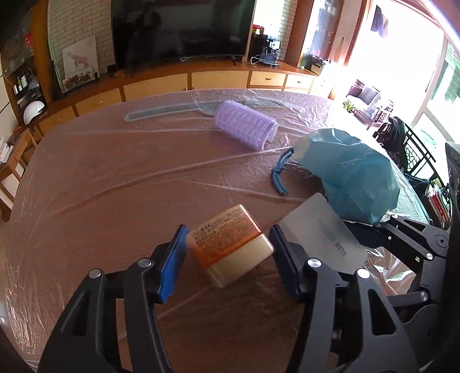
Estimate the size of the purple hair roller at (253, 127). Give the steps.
Real size ≈ 7.9 cm
Edges: (215, 109), (274, 138)
Apparent size = √((274 - 215)² + (138 - 109)²) = 66 px
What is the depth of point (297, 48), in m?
1.596
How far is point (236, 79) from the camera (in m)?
1.418
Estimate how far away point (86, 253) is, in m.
0.105
